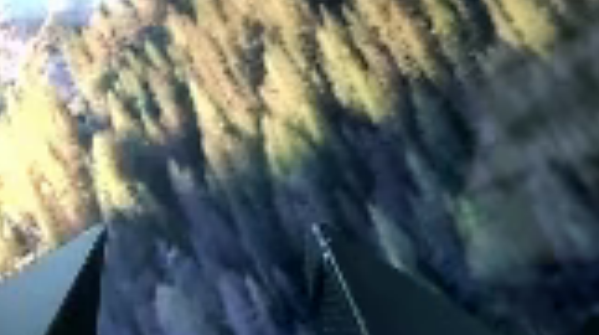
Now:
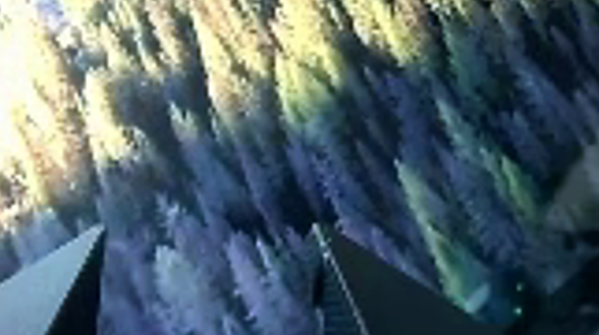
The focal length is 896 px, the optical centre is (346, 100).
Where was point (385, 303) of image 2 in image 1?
on the gripper
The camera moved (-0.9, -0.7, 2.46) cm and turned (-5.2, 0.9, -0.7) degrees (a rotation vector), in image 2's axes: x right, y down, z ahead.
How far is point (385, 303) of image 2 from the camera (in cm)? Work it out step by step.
Match in image 1: it moves with the camera, so can't triangulate
Depth by eye ~ 12.6 cm
